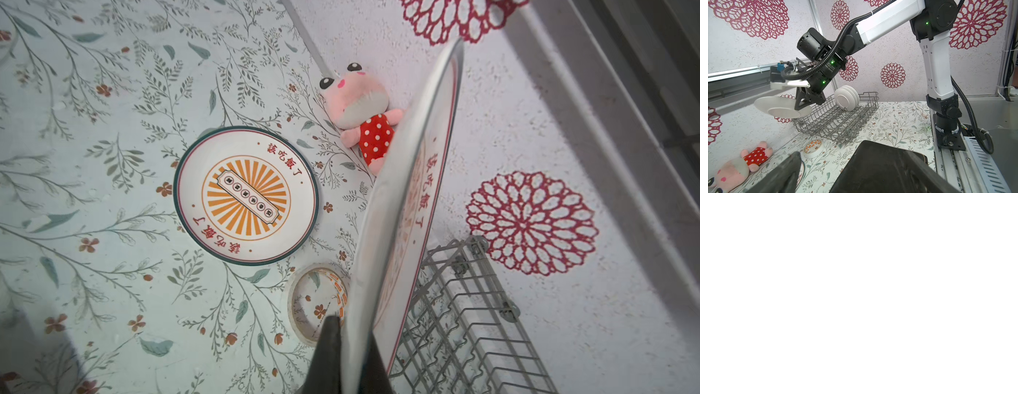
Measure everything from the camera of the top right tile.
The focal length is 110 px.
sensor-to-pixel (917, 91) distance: 726 mm.
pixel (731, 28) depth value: 500 mm.
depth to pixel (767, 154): 530 mm.
